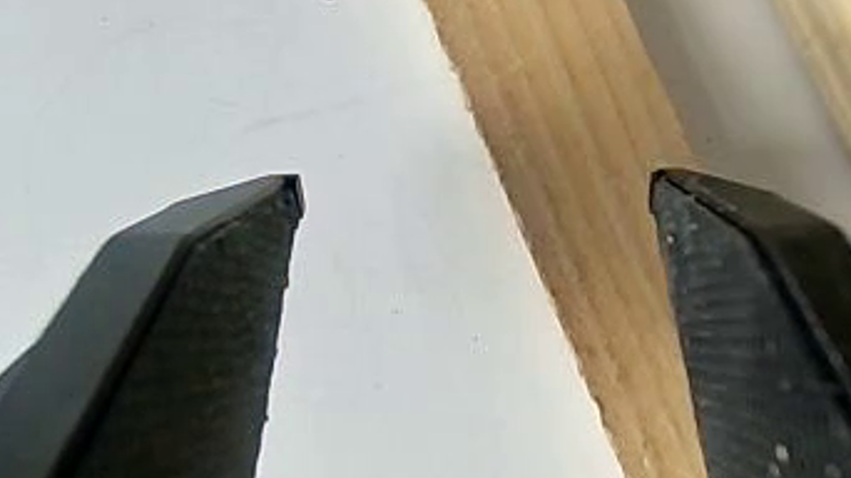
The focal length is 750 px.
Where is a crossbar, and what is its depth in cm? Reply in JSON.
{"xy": [531, 70], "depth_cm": 11.1}
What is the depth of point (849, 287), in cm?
6.5
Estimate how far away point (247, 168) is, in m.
0.116
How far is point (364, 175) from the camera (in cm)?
11.5
